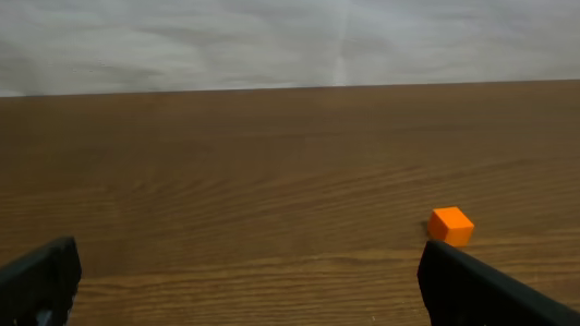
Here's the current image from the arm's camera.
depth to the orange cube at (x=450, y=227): 32 cm
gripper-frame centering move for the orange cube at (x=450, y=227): Right by 18 cm; down by 15 cm
